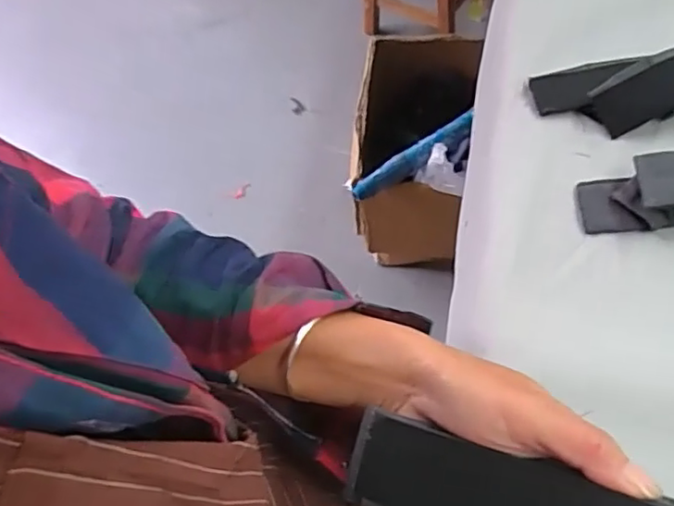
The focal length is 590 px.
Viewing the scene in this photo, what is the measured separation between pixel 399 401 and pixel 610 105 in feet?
1.058

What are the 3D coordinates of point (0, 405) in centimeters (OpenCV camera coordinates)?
(-8.9, 4.2, 17.1)

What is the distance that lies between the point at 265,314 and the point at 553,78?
1.093ft

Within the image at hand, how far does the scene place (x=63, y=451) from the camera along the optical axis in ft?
0.584

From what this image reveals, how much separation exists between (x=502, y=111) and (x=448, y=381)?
0.311 meters

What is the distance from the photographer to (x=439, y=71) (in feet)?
4.256

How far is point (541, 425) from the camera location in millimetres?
225

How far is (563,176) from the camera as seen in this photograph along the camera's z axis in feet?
1.458

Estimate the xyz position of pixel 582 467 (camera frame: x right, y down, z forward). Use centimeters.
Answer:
(9.8, 8.5, 21.5)

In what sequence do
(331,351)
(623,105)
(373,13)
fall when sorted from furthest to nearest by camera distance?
(373,13) > (623,105) > (331,351)

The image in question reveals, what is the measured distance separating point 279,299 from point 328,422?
13.1 cm

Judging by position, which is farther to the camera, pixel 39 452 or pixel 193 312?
pixel 193 312

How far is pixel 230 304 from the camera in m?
0.313

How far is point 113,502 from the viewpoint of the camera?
0.187m

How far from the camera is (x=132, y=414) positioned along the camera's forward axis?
0.619 ft

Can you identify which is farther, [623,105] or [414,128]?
[414,128]

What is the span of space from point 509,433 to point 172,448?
0.129m

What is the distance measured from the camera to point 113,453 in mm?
190

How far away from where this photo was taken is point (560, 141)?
18.19 inches

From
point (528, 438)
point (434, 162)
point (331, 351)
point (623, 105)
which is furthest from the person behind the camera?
point (434, 162)

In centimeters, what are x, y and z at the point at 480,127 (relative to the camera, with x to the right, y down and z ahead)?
(12.1, -10.4, 49.4)

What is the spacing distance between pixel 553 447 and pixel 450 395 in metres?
0.049

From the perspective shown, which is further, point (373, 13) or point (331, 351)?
point (373, 13)
